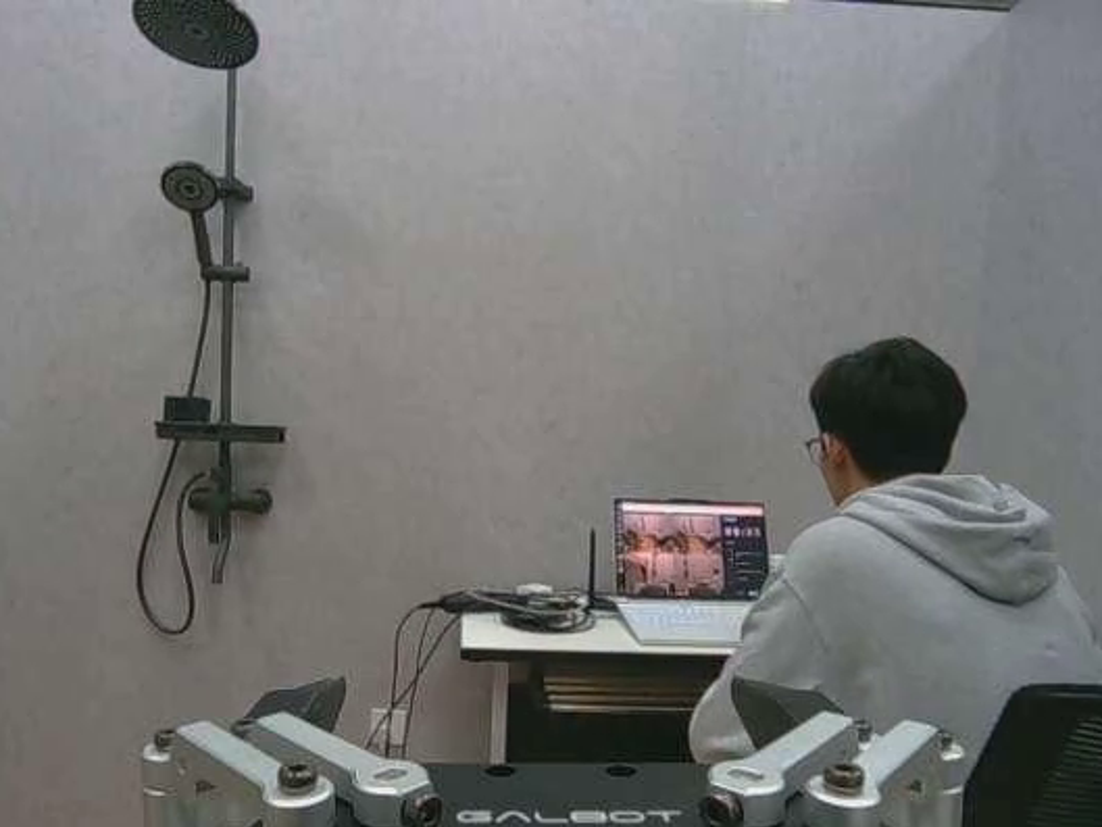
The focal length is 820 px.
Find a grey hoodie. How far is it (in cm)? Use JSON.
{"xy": [923, 603], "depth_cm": 94.5}
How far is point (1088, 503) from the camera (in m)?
1.627
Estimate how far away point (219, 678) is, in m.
2.006
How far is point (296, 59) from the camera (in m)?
1.877
